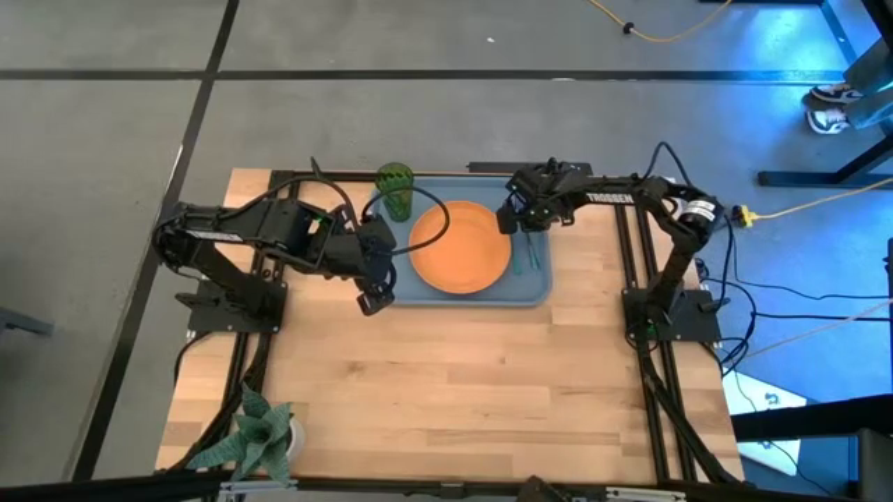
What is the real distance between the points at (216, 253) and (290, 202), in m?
0.31
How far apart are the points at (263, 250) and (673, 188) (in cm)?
64.6
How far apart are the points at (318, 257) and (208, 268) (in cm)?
31.1
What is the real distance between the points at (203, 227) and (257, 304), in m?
0.37
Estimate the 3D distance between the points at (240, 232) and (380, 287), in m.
0.21
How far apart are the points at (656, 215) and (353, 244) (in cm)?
50.6
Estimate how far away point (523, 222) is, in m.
1.05
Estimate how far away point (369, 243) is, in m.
0.56
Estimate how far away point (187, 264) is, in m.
0.70
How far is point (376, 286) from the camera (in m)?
0.67
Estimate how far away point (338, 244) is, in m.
0.56
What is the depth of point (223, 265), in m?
0.80
